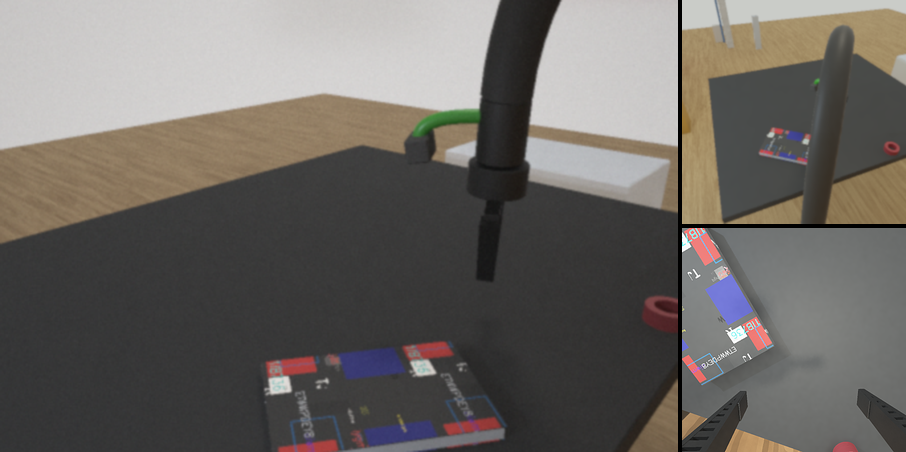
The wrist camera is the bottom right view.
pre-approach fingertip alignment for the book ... 0.141m to the left, 0.091m up.
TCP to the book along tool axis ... 0.083m.
